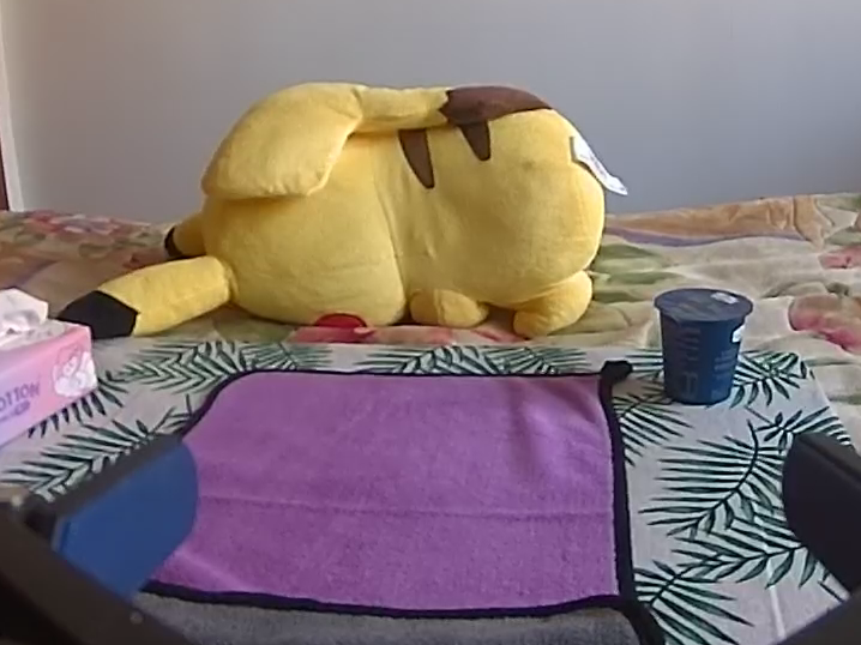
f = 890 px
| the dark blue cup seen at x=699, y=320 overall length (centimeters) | 7.9 |
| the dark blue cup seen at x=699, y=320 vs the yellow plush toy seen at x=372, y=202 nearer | dark blue cup |
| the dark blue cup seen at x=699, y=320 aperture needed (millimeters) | 52 |
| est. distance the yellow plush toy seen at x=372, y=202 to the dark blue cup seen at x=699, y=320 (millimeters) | 337 |
